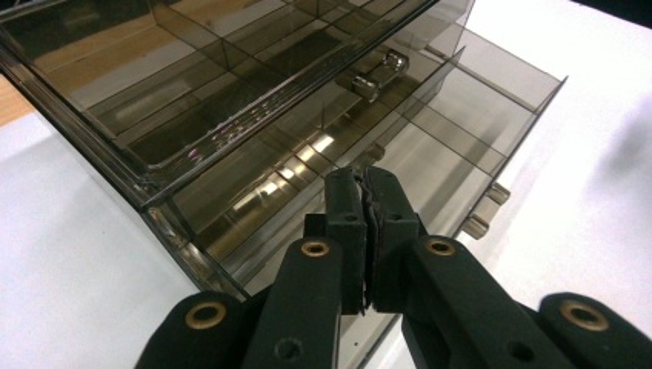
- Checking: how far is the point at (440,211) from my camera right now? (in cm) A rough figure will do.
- 22 cm
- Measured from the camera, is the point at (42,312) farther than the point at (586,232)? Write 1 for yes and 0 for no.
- 0
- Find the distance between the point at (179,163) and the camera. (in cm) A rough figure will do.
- 10 cm
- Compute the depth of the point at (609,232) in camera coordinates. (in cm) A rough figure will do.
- 21 cm
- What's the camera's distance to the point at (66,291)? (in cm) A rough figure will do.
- 18 cm
